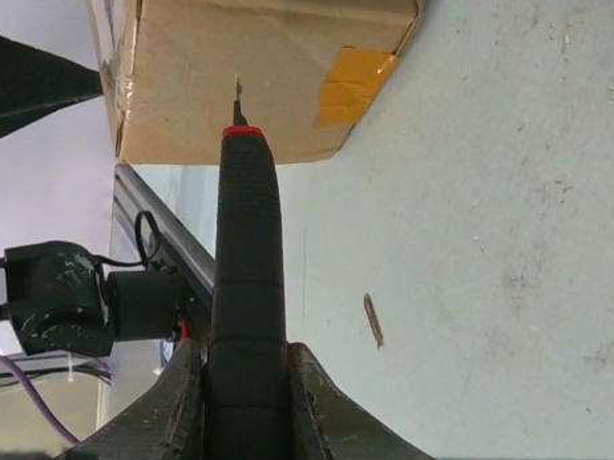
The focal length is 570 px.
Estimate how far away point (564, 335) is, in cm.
19.1
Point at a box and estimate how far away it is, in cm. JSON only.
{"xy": [302, 29], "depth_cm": 21.8}
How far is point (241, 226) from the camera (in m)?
0.142
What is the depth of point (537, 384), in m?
0.201
